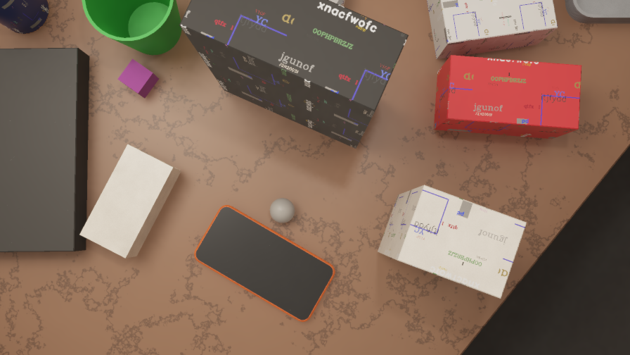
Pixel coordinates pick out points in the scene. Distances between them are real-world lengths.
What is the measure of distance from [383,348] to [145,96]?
1.222 feet

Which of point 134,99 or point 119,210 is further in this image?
point 134,99

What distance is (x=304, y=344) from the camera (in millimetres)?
671

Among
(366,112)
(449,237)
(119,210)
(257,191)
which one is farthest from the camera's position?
(257,191)

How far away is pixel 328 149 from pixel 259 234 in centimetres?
11.7

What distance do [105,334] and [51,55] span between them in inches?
11.71

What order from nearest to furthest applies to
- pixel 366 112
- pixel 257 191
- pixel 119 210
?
1. pixel 366 112
2. pixel 119 210
3. pixel 257 191

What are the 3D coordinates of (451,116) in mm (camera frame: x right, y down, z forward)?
(133, -59, 617)

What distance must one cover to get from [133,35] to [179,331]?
324 mm

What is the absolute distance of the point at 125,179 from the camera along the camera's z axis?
64.4 cm

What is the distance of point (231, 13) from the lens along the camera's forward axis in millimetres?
466

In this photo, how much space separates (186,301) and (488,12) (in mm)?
432

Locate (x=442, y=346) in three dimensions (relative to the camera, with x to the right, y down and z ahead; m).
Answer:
(0.135, 0.178, 0.670)

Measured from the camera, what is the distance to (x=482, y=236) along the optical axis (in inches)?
20.09

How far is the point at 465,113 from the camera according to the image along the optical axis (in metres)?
0.617

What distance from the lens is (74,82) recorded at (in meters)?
0.657

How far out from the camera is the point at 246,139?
687 mm

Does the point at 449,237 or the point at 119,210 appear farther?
the point at 119,210

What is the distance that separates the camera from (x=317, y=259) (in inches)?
26.34

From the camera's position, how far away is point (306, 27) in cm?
46.5

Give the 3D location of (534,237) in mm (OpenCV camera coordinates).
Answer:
(235, 64, 678)

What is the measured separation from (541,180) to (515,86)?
12.2 centimetres
